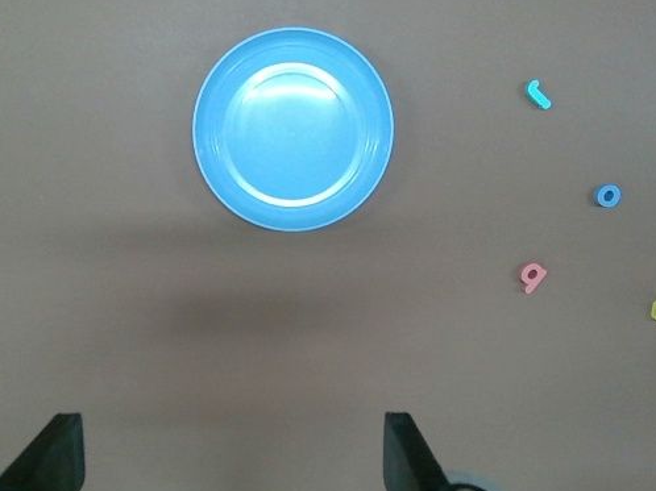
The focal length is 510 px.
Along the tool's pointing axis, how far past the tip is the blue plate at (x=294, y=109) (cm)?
36.8 cm.

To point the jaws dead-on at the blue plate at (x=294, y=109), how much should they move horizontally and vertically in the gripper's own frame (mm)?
37 mm right and 153 mm up.

